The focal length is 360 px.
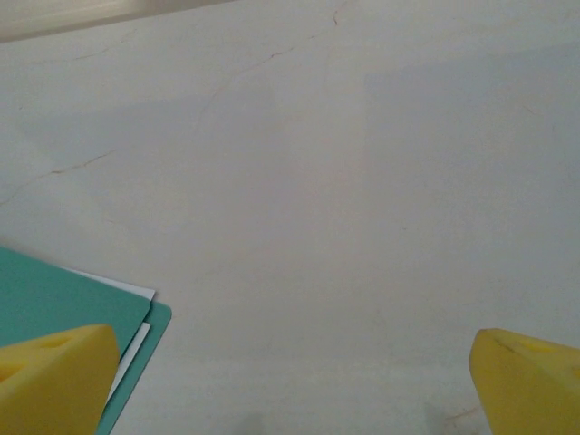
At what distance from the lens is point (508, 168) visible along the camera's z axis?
0.603 ft

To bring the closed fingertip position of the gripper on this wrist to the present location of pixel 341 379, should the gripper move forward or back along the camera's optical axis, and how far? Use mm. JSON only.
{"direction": "forward", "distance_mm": 47}

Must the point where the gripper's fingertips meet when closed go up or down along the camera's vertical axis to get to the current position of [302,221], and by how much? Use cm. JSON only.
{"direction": "up", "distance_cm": 3.1}

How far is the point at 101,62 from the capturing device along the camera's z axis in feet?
1.123

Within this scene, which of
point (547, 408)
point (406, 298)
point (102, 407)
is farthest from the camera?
point (406, 298)

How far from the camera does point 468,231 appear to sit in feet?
0.549

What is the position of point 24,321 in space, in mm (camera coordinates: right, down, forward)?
(-137, 54, 184)

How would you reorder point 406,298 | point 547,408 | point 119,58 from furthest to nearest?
point 119,58 → point 406,298 → point 547,408

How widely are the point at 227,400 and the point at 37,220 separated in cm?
17.6

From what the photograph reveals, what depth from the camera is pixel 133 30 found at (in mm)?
370

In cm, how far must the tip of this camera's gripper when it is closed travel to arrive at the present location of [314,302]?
6.9

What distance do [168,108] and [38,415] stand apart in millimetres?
244

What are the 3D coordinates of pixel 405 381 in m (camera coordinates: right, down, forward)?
(0.045, 0.063, 0.136)

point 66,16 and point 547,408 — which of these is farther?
point 66,16

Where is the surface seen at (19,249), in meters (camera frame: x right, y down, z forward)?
(-0.165, 0.020, 0.216)

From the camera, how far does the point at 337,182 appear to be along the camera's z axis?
0.200m

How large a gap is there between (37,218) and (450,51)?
0.994ft

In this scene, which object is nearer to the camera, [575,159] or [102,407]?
[102,407]

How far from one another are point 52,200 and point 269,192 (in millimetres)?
151

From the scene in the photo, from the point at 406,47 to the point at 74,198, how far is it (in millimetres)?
257

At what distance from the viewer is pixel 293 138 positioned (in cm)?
22.8

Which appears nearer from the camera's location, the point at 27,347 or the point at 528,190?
the point at 27,347

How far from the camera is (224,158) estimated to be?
0.229 meters

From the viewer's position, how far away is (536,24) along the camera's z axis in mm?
250

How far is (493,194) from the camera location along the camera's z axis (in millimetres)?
176

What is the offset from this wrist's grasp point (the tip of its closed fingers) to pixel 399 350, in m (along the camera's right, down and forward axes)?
(0.043, 0.020, 0.049)

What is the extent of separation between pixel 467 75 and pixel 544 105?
5.0 cm
